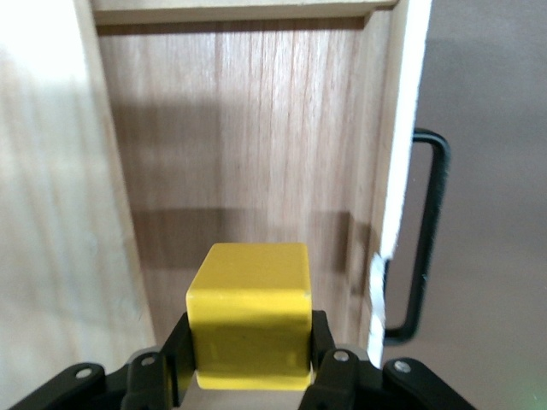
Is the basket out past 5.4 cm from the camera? Not found
Locate a yellow block with one point. (249,314)
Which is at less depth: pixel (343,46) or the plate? Not found
